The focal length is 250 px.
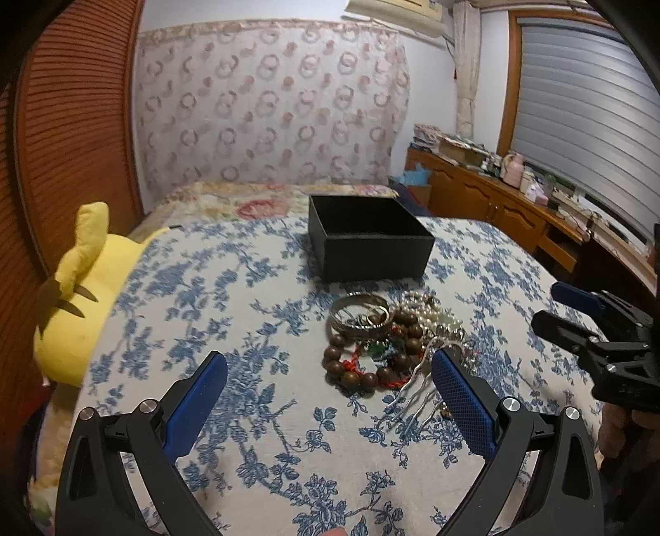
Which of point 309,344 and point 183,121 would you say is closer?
point 309,344

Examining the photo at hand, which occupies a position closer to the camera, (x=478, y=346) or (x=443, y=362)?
(x=443, y=362)

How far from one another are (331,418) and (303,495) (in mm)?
60

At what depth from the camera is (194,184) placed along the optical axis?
1194 millimetres

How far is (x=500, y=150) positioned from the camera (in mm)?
1499

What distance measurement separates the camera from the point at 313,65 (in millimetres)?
1473

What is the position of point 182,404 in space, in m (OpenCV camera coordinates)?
(-0.049, 0.041, 0.067)

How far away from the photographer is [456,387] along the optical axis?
82 mm

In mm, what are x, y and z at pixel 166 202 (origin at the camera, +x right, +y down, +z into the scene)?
(-840, -405, 1068)

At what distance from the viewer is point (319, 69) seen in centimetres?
150.1

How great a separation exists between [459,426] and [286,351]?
15.4 centimetres

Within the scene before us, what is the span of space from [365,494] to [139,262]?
366 mm

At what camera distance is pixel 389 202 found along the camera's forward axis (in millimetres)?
361

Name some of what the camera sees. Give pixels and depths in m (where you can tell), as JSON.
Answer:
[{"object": "wooden cabinet", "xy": [494, 206], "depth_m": 1.307}, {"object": "black box", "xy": [371, 247], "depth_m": 0.257}, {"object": "brown wooden bead bracelet", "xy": [371, 362]}, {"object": "bedspread", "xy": [198, 296], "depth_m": 0.242}, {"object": "silver chain", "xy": [406, 386]}, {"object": "yellow plush toy", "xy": [83, 296]}]

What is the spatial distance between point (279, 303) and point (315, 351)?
0.066 m

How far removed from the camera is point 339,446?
14.3 centimetres

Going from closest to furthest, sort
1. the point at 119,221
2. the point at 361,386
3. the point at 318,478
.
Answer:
1. the point at 318,478
2. the point at 361,386
3. the point at 119,221

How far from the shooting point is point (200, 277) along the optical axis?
0.268m
